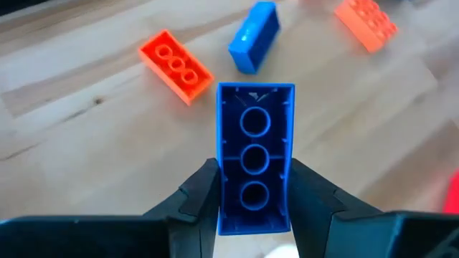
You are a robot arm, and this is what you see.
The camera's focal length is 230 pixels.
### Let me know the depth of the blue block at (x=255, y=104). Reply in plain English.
The camera is 10.4 centimetres from the blue block at (x=255, y=104).

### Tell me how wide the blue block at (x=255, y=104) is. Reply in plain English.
3.1 centimetres

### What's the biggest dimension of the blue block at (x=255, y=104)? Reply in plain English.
I make the blue block at (x=255, y=104) about 6.4 centimetres.

